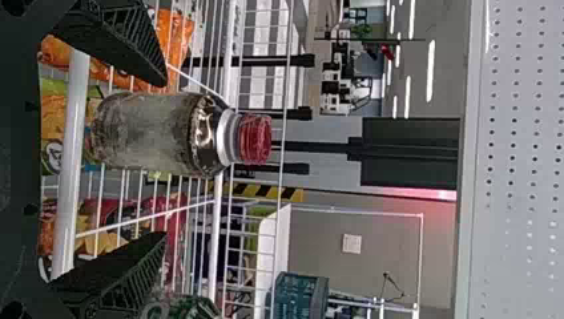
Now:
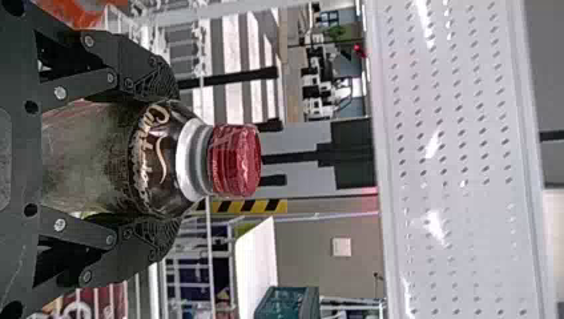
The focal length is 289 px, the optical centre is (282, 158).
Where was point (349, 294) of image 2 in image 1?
[351, 290]
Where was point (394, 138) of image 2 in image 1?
[485, 132]
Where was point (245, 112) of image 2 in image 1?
[267, 98]
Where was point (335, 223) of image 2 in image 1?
[350, 219]
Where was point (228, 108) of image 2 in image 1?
[251, 92]
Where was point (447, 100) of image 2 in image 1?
[548, 101]
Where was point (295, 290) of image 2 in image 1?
[306, 278]
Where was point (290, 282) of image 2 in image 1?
[297, 270]
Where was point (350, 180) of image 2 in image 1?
[375, 177]
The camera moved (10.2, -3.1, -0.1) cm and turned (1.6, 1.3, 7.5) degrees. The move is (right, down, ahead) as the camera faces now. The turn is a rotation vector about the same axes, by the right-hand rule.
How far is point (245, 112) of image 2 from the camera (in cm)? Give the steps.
Match in image 1: (267, 98)
Lens distortion: small
Corrected for the turn = (267, 98) rotated by (-1.6, -1.3, -7.5) degrees = (253, 109)
Shift in x = 253 − 245 = 8 px, too small to triangulate
Estimated depth ≈ 379.6 cm
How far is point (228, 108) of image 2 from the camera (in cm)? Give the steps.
Match in image 1: (251, 92)
Lens distortion: small
Corrected for the turn = (251, 92) rotated by (-1.6, -1.3, -7.5) degrees = (237, 105)
Shift in x = 237 − 228 = 9 px, too small to triangulate
Estimated depth ≈ 321.4 cm
